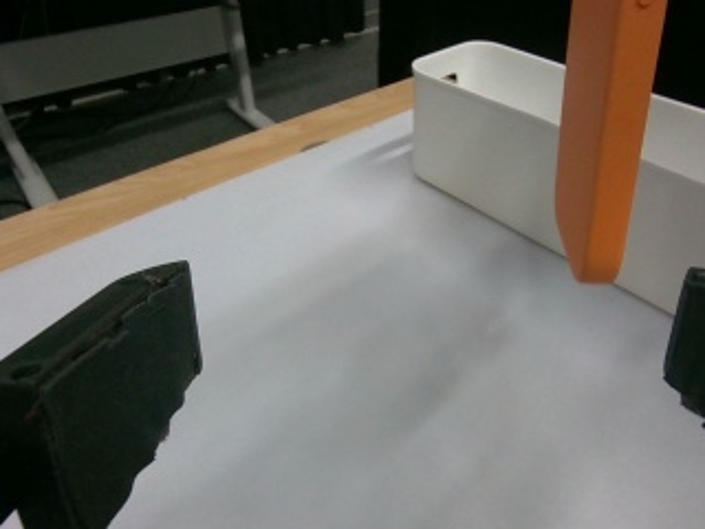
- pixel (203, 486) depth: 224 millimetres
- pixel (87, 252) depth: 348 millimetres
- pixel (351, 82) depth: 2192 millimetres
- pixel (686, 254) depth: 260 millimetres
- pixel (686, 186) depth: 242 millimetres
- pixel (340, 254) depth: 341 millimetres
